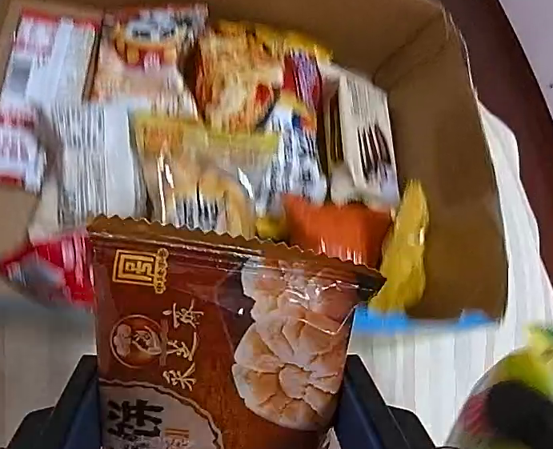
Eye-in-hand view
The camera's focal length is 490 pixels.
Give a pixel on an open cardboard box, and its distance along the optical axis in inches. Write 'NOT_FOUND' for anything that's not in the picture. (x=454, y=77), 13.7 in
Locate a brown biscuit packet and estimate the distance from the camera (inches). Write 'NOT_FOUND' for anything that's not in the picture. (x=214, y=397), 4.1 in
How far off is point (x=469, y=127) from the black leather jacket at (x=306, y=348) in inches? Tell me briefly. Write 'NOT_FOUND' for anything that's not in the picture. NOT_FOUND
